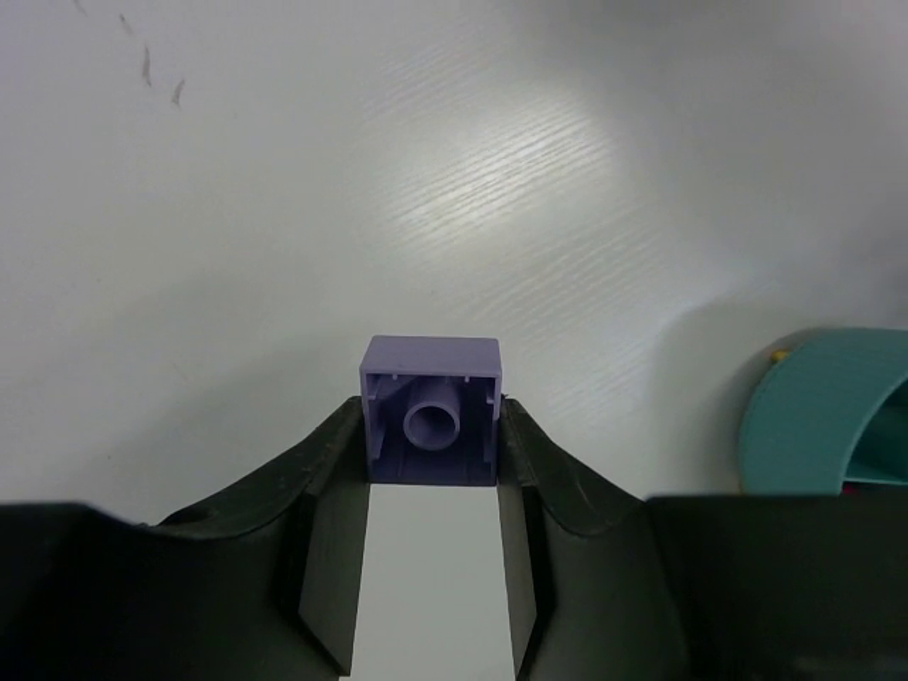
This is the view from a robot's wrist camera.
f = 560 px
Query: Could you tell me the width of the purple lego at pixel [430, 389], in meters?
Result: I'd estimate 0.030 meters.
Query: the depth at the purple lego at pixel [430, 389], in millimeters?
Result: Roughly 123 millimeters.
